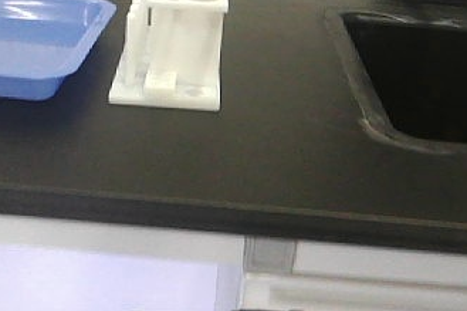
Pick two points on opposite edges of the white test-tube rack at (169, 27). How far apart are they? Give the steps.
Physical size: about 8.5 cm
Endpoints: (127, 24), (221, 32)
Apparent size = sqrt((221 - 127)^2 + (32 - 24)^2) = 94 px
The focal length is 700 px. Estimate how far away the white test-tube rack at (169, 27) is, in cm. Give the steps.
Depth = focal length * physical size / apparent size = 700 * 8.5 / 94 = 63.3 cm
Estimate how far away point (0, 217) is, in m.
0.499
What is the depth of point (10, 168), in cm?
51.0
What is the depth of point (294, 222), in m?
0.491
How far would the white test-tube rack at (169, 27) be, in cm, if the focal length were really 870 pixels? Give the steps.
Depth = focal length * physical size / apparent size = 870 * 8.5 / 94 = 78.7 cm
